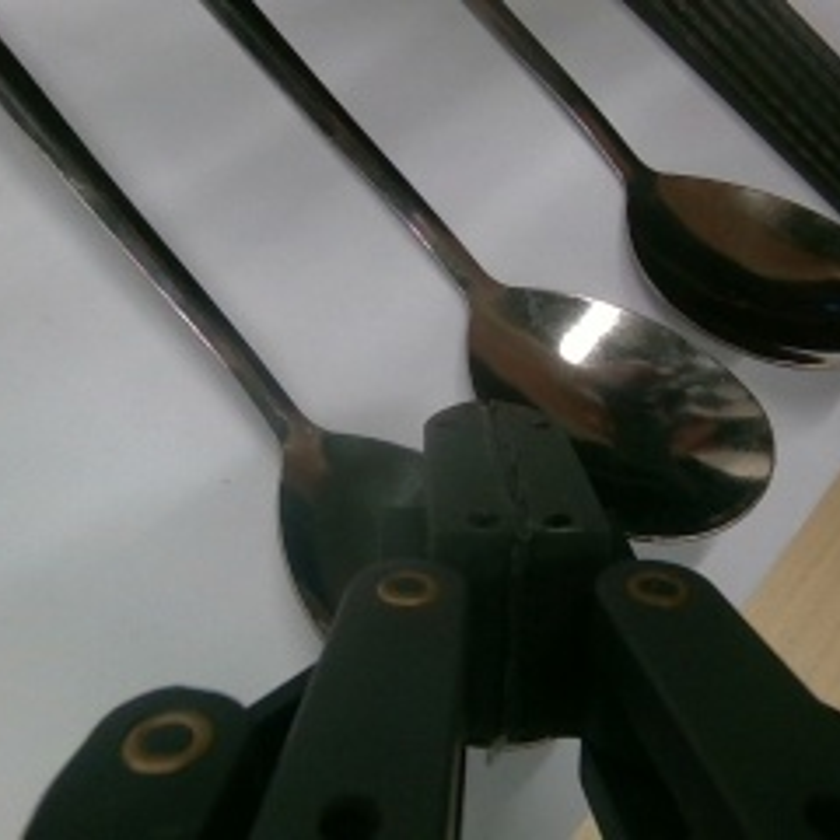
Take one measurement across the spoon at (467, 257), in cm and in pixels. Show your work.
Physical size ≈ 10.7 cm
Opposite edges: (264, 69), (745, 514)
Apparent size = √((745 − 264)² + (514 − 69)²) = 655 px
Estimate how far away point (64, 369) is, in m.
0.108
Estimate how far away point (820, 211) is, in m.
0.153
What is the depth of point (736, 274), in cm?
12.9
